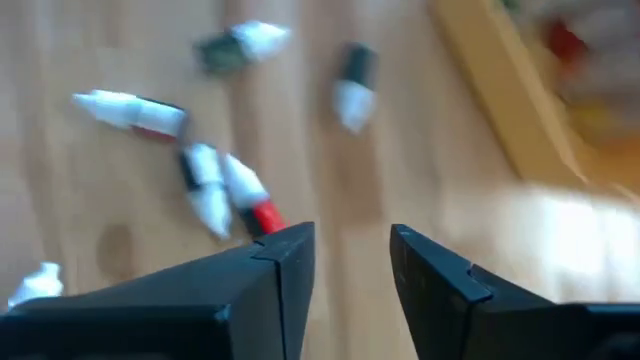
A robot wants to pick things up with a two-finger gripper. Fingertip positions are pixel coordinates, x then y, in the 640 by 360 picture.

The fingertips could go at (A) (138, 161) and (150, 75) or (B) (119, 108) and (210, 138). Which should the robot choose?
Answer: A

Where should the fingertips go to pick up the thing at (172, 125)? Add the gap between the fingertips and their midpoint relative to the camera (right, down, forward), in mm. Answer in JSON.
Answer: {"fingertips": [[126, 152], [143, 79]], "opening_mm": 39, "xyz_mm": [-97, -34, 165]}

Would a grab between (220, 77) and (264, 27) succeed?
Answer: No

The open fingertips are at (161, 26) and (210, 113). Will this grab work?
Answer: No

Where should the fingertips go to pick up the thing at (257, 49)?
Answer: [[227, 19], [258, 84]]

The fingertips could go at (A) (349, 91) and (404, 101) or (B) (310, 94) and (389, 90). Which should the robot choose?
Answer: B

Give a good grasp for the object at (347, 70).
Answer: [[321, 86], [379, 96]]

